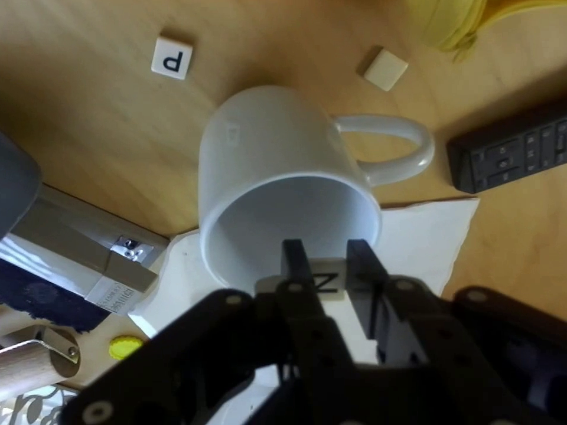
point column 374, row 22 depth value (cm) = 23.6
depth to the upright mug at column 270, row 136 (cm) = 19.5
point-to-point distance the letter tile at column 328, row 279–the upright mug at column 270, row 136 (cm) = 7.1
distance camera to the letter tile at column 328, row 279 (cm) = 16.2
sensor-to-point column 385, row 167 distance (cm) = 20.7
3D distance between point column 320, row 247 and point column 284, row 172 (cm) = 5.8
point column 209, row 305 range from camera (cm) = 11.6
